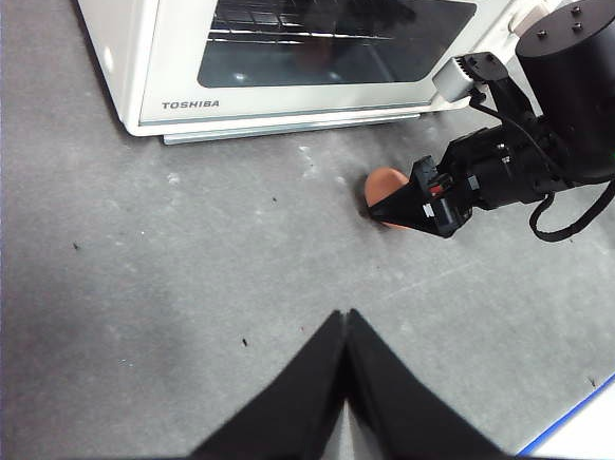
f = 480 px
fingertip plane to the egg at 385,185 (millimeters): 299
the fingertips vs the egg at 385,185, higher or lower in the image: lower
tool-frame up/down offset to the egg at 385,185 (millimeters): 59 down
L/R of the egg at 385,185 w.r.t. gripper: right
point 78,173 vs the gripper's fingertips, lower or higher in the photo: higher
